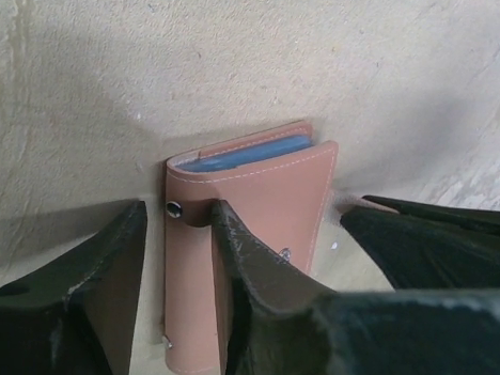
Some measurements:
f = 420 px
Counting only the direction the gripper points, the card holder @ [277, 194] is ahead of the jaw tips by 1.3 centimeters.
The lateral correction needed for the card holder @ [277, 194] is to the right.
